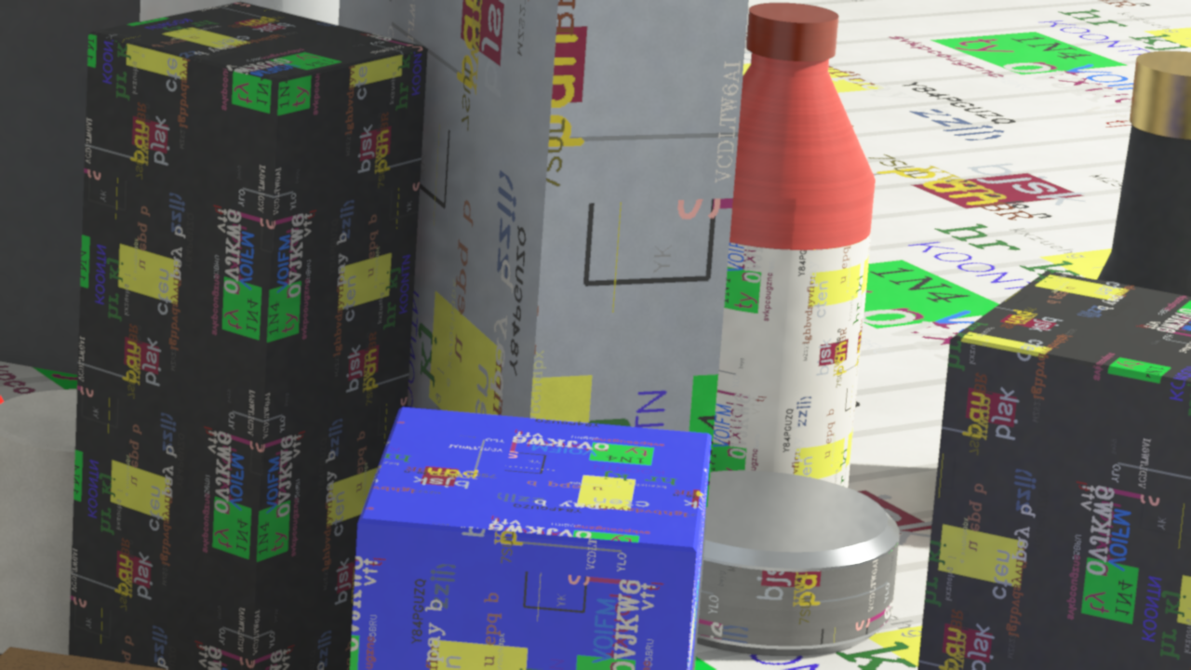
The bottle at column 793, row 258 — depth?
Around 1.349 m
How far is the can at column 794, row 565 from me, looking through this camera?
Around 1.281 m
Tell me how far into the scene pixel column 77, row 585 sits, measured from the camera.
Around 1.197 m
